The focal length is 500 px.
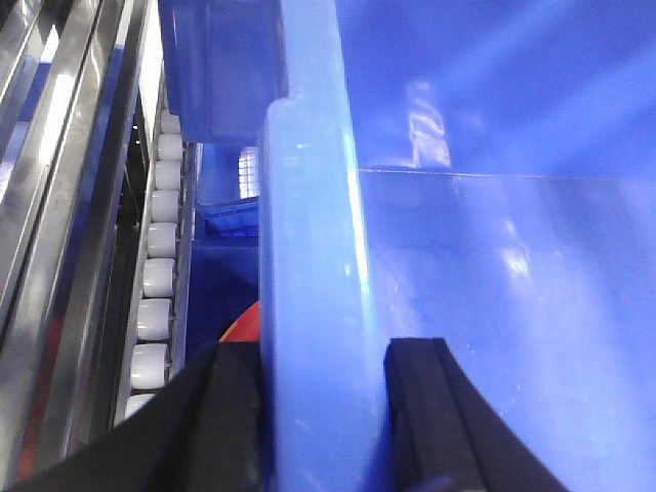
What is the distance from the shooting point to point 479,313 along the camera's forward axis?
0.30 m

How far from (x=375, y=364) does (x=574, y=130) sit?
0.28m

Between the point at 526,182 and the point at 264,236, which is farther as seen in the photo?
the point at 526,182

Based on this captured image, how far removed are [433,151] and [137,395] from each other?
0.877ft

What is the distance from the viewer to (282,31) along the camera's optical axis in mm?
133

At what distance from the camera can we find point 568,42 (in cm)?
25.7

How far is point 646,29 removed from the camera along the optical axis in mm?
245

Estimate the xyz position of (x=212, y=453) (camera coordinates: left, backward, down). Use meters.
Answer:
(0.014, -0.073, 0.033)

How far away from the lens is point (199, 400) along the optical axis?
0.279 ft

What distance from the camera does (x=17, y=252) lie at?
14.72 inches

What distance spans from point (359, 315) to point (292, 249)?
0.69 inches

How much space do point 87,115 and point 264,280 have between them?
0.46 metres

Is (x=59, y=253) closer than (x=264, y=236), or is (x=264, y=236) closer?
(x=264, y=236)

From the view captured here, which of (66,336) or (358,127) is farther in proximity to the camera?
(66,336)

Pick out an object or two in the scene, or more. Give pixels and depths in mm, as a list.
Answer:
- blue bin (492,256): 318 mm

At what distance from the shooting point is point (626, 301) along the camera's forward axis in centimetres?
31.6

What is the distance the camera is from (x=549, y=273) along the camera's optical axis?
1.050 feet

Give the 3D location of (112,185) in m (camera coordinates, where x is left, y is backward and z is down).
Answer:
(0.183, -0.466, -0.035)
